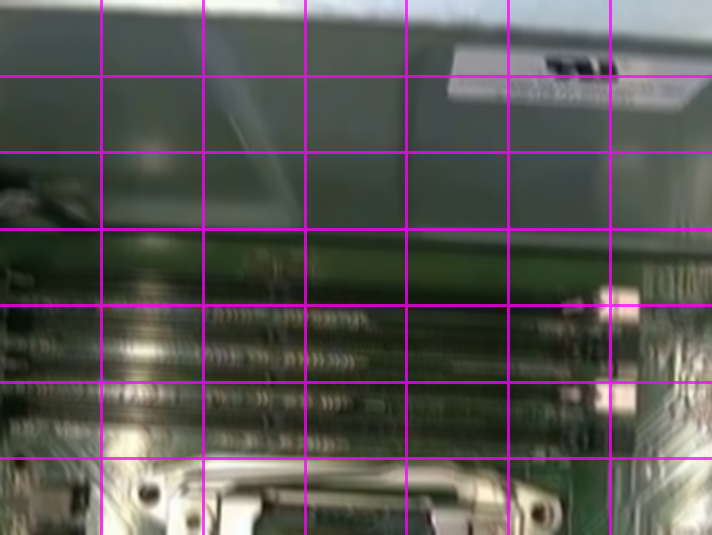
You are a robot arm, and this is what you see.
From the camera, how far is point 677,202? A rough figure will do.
162mm

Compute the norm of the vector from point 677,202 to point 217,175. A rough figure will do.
86mm

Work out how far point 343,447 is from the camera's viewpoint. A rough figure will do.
207mm

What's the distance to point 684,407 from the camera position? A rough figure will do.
208mm

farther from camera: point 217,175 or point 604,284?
point 604,284

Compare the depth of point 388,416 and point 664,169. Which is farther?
point 388,416

